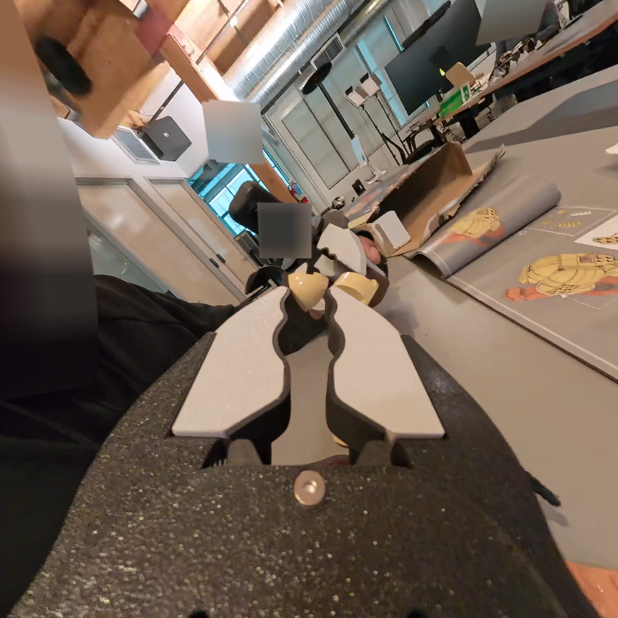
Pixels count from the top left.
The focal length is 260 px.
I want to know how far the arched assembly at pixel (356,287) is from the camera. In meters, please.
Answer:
0.173
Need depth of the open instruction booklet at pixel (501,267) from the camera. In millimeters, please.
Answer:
247
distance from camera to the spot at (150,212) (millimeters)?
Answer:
3066
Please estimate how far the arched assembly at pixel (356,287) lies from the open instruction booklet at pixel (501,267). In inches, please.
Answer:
6.7
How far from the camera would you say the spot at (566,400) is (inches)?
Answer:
5.6
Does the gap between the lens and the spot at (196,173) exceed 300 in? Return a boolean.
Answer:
False
